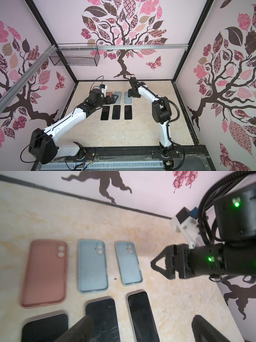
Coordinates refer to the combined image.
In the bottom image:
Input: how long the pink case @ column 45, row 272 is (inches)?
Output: 6.1
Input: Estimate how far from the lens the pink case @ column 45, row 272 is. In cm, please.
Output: 24.5
